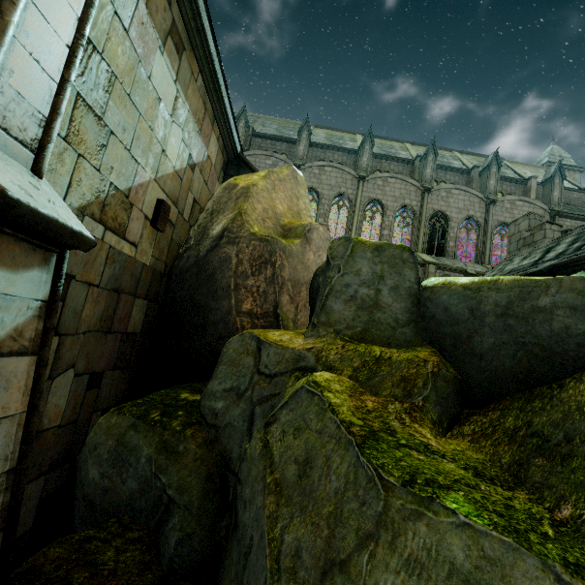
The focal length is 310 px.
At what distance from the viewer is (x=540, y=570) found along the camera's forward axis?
3.34 feet

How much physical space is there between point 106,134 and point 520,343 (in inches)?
197

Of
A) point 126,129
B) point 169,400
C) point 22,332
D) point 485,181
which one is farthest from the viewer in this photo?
point 485,181

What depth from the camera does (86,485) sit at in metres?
3.12

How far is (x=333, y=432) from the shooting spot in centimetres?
165

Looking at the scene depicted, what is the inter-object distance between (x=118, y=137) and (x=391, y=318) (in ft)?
14.0

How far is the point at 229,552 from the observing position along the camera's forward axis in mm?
2195

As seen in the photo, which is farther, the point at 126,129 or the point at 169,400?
the point at 126,129

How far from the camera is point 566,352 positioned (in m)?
2.02

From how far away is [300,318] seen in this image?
5.01 metres

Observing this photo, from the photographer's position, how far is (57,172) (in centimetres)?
339

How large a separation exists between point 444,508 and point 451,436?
43.5 inches

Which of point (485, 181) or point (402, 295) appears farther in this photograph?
point (485, 181)

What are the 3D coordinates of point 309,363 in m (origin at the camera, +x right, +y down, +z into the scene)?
(0.14, 0.59, 2.55)

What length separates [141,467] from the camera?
9.55 ft

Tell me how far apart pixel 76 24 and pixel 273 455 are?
3.47 metres

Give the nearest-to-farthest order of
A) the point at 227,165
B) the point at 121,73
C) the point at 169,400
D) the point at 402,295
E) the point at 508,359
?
the point at 508,359, the point at 402,295, the point at 169,400, the point at 121,73, the point at 227,165

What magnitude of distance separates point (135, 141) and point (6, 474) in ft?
14.3

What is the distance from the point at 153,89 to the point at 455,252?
28.4 meters

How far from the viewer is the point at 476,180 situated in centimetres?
3168

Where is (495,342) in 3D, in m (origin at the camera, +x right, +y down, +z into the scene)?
(1.53, 0.38, 2.30)

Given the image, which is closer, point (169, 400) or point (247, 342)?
point (247, 342)

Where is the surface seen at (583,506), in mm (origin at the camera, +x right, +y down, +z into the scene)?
(1272, 933, 1325)
